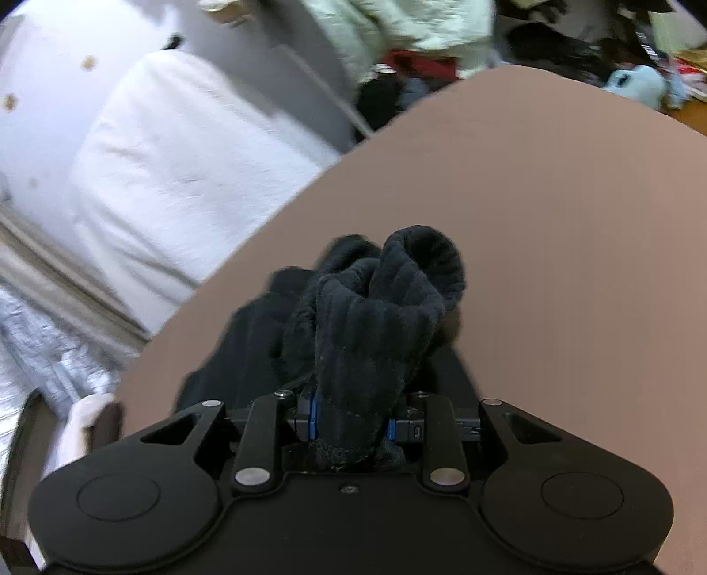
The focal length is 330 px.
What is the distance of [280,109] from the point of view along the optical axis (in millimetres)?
778

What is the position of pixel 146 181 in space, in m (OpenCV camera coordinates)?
(-0.538, -0.332, 0.716)

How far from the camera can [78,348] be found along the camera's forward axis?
1101 millimetres

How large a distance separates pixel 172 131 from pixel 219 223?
0.923ft

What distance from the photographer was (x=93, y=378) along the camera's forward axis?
1.128 metres

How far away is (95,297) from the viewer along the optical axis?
3.863 feet

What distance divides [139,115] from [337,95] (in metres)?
0.526

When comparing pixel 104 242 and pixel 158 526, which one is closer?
pixel 158 526

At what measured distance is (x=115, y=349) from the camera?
121.4cm

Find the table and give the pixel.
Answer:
(575,221)

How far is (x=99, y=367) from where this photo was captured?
3.808 ft

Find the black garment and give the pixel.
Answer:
(380,327)

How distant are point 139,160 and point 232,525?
0.939 metres

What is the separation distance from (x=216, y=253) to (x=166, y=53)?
581mm

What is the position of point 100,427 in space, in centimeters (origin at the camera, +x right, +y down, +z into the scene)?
(-61.4, 29.6, 61.1)

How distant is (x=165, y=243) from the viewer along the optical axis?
0.776m

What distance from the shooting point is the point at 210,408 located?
84 millimetres

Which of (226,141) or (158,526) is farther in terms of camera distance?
(226,141)

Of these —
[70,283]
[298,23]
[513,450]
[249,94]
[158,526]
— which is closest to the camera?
[158,526]
